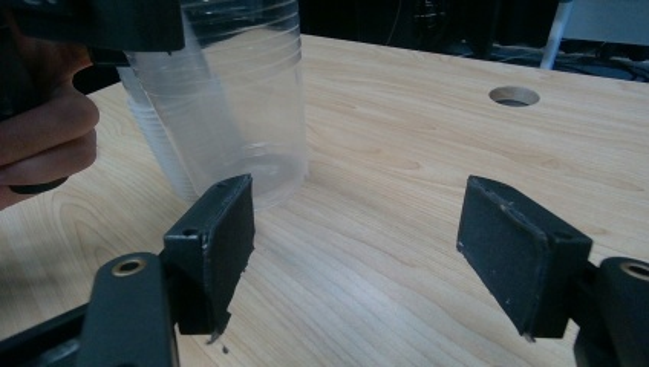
(1) Pixel <130, 87> closer than pixel <493, 176>?
(a) No
(b) Yes
Solution: (b)
(2) What's the z-distance of pixel <481, 242> from the camera?
(a) 377 mm
(b) 185 mm
(c) 90 mm
Solution: (c)
(3) Distance, pixel <130, 87> to pixel <420, 274>?
(a) 500 mm
(b) 232 mm
(c) 1078 mm
Solution: (b)
